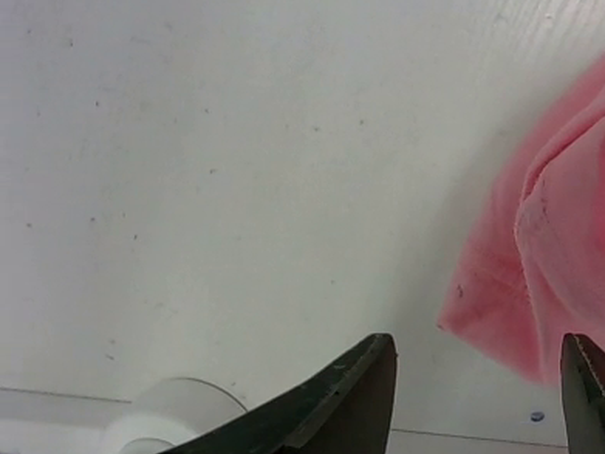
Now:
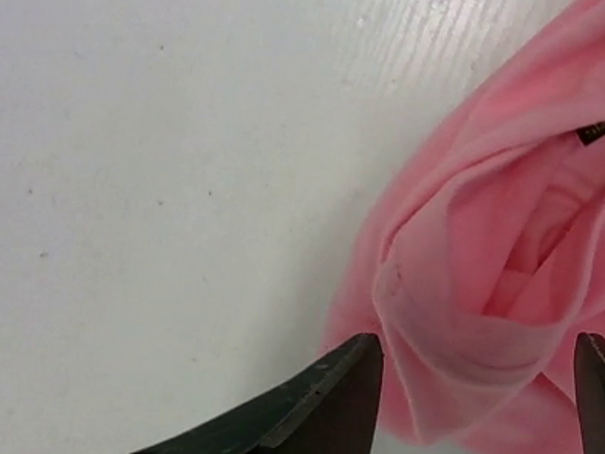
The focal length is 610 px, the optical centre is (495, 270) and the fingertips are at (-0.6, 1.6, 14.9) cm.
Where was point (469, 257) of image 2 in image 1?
out of view
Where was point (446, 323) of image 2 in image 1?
[586, 263]
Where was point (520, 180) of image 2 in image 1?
out of view
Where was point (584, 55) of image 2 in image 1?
out of view
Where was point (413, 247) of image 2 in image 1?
[561, 182]
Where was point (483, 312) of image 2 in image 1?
out of view
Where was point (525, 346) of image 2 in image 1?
out of view
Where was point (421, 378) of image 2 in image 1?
[555, 317]
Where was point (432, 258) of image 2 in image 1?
[579, 195]
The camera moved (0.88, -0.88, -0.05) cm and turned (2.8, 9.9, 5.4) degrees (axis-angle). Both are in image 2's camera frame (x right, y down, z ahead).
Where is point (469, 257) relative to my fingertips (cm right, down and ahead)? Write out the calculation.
Same point in image 1: out of view, so can't triangulate
Estimated depth ≈ 18.4 cm
Right of the camera = (x − centre x) × depth ÷ focal length = (469 − 495) × 18.4 ÷ 610 = -0.8 cm
Down from the camera = (y − centre y) × depth ÷ focal length = (257 − 270) × 18.4 ÷ 610 = -0.4 cm
Offset = (right, down, depth) − fingertips = (-0.8, -0.4, 18.4) − (-0.6, 1.6, 14.9) = (-0.2, -2.0, 3.5) cm
Between the fingers? no
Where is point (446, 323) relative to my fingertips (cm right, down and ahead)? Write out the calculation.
Same point in image 1: (586, 263)
Lens distortion: small
With the camera's turn undone = (586, 263) rotated by (-2.8, -9.9, -5.4) degrees = (480, 289)
Shift in x = 480 − 446 = 34 px
Pixels from centre = 480 − 495 = -15 px
Depth = (focal length × move right − pixels from centre × move ahead) ÷ shift = (610 × 0.88 − (-15) × (-0.05)) ÷ 34 = (536.8 − 0.75) ÷ 34 = 536.05 ÷ 34 = 15.8 cm
Right of the camera = (x − centre x) × depth ÷ focal length = (446 − 495) × 15.8 ÷ 610 = -1.3 cm
Down from the camera = (y − centre y) × depth ÷ focal length = (323 − 270) × 15.8 ÷ 610 = 1.4 cm
Offset = (right, down, depth) − fingertips = (-1.3, 1.4, 15.8) − (-0.6, 1.6, 14.9) = (-0.7, -0.2, 0.9) cm
Between the fingers? maybe
